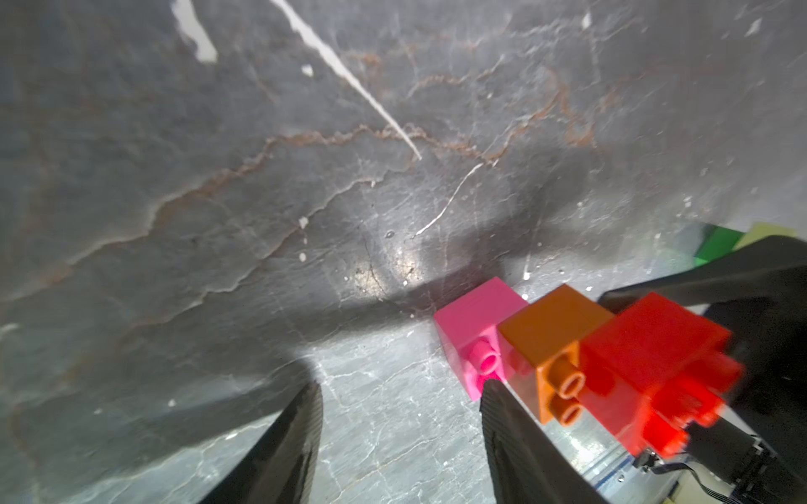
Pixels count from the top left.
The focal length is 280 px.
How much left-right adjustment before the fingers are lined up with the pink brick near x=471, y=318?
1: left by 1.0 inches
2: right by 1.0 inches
2

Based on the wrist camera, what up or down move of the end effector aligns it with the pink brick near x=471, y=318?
Up by 0.6 inches

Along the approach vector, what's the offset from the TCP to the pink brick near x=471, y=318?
0.8 inches

